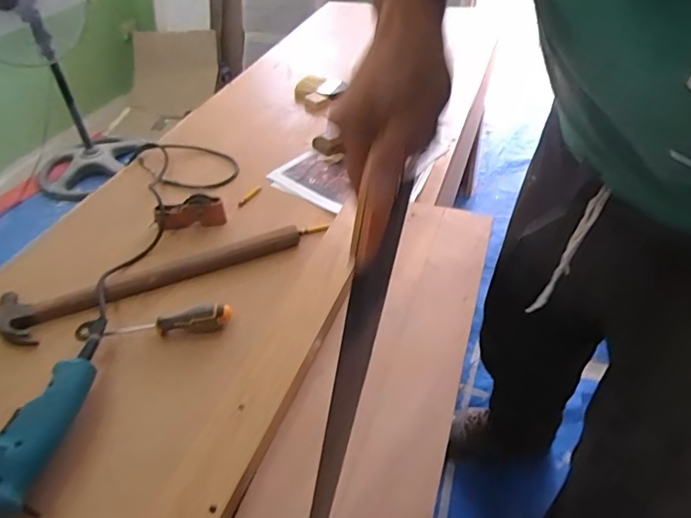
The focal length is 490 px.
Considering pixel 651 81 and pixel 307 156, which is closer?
pixel 651 81

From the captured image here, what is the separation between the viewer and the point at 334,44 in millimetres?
1599

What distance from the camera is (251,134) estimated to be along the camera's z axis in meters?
1.038

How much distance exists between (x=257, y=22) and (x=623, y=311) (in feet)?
6.867

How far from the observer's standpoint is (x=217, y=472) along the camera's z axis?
46.6 centimetres

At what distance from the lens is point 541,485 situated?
1.084 m

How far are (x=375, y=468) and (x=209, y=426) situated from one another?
7.02 inches

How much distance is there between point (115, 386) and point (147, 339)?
7.1 cm

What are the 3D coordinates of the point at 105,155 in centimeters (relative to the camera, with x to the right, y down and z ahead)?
(-106.4, -45.8, 213.9)

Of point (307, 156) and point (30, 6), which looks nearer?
point (307, 156)

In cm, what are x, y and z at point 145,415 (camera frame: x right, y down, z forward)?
(-22.4, 17.5, 54.2)

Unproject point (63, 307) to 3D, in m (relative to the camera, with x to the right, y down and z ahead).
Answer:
(-0.388, 0.067, 0.664)

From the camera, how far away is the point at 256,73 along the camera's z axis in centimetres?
131.0

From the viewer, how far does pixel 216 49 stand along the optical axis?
8.315 feet

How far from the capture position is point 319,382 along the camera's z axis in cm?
55.4

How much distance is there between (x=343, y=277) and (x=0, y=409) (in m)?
0.448

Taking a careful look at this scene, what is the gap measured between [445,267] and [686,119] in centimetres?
47.9

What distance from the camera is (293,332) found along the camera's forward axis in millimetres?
590

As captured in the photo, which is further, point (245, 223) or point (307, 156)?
point (307, 156)

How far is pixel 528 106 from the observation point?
2400 millimetres

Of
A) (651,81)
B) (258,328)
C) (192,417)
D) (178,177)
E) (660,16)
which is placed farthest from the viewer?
(178,177)

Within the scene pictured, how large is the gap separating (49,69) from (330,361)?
2079mm

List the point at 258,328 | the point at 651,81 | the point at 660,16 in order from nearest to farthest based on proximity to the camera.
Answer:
1. the point at 660,16
2. the point at 651,81
3. the point at 258,328
